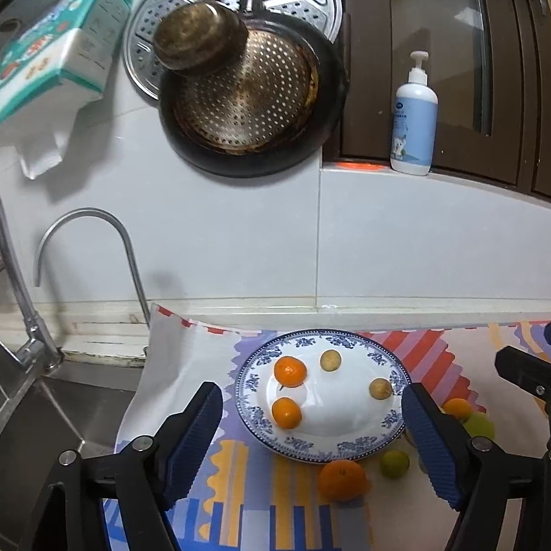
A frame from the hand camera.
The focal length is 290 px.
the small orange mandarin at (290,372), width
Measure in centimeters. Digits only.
4

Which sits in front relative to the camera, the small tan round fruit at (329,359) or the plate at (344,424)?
plate

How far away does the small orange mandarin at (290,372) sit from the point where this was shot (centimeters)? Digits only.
33

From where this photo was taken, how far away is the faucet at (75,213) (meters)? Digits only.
0.20

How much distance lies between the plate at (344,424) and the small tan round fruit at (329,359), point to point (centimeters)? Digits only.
9

